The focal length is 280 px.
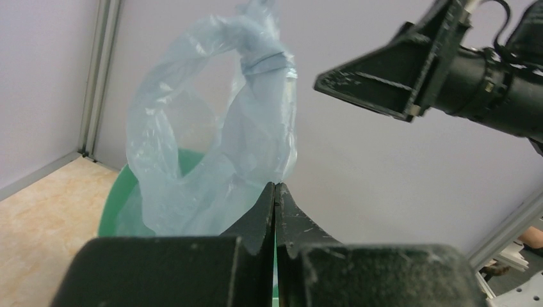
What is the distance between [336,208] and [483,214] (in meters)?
0.35

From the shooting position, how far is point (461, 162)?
62.1 centimetres

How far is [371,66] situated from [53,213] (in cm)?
58.2

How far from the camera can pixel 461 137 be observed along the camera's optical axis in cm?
59.9

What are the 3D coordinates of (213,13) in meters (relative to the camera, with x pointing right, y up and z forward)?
(-0.127, 0.284, 0.558)

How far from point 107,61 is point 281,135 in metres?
0.61

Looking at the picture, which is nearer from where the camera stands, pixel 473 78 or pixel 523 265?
pixel 473 78

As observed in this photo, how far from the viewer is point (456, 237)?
27.80 inches

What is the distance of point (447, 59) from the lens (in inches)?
8.56

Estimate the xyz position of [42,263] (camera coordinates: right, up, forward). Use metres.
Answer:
(-0.361, -0.170, 0.423)

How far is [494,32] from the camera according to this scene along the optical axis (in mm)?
511

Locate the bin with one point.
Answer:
[114,201]

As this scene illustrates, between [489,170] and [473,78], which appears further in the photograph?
[489,170]

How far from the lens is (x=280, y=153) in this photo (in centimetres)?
15.0

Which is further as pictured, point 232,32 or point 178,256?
point 232,32

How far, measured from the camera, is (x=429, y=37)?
0.21 m

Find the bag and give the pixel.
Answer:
(211, 141)

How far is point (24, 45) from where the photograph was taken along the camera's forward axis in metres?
0.43

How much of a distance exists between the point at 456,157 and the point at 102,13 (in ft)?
2.67
